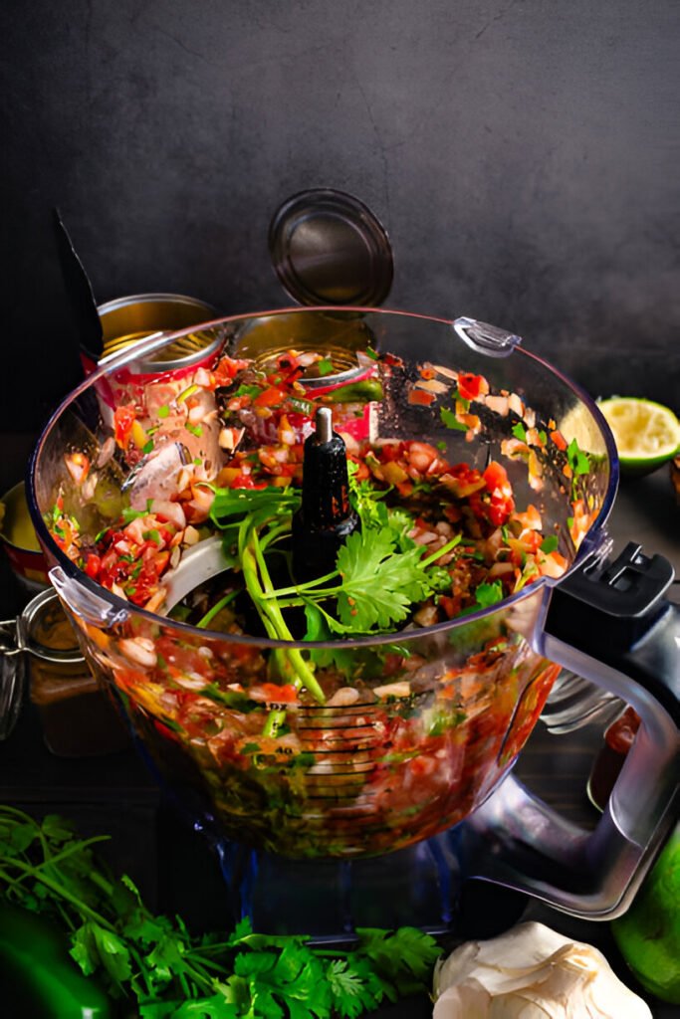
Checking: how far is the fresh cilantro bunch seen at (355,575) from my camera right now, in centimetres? approx. 65.9 centimetres
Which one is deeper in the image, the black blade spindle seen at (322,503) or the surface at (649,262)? the surface at (649,262)
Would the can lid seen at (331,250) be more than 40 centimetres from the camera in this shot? yes
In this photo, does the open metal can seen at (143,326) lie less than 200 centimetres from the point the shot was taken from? yes
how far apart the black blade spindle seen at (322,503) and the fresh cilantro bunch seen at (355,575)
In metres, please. approx. 0.033 metres
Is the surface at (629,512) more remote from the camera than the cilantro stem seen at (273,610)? yes
